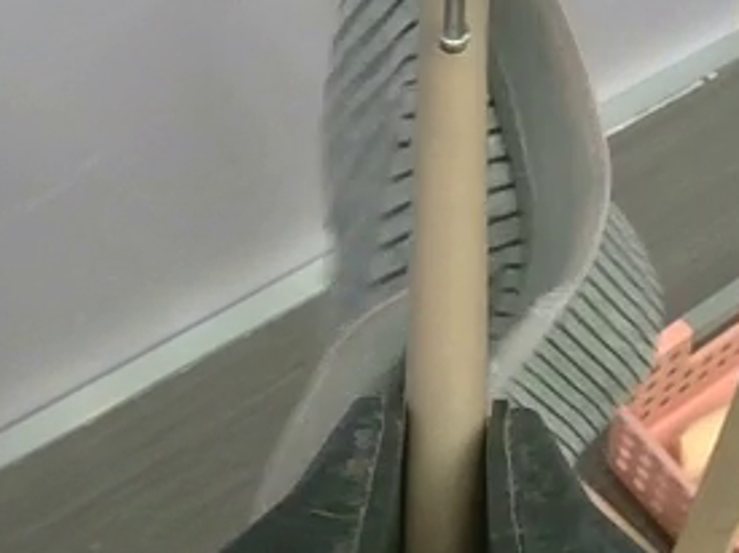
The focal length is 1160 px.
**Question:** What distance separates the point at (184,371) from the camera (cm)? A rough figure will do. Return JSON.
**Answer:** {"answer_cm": 71}

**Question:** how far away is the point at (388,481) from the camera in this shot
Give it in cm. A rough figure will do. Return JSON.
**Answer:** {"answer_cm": 12}

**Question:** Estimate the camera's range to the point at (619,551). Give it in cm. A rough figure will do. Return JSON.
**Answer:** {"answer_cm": 9}

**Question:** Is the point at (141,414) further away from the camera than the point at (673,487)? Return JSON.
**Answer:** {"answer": true}

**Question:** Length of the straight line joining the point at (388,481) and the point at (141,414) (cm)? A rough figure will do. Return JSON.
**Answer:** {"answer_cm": 59}

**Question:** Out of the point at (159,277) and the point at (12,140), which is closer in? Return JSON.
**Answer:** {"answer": "point at (12,140)"}

